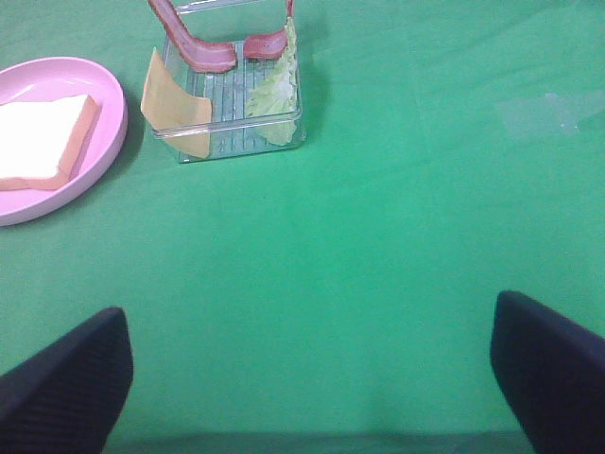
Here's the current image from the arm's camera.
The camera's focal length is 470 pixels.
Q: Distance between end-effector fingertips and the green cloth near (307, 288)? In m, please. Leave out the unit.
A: 0.238
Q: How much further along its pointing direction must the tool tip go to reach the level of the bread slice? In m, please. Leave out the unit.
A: 0.351
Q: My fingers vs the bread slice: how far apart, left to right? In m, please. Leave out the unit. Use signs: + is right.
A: -0.238
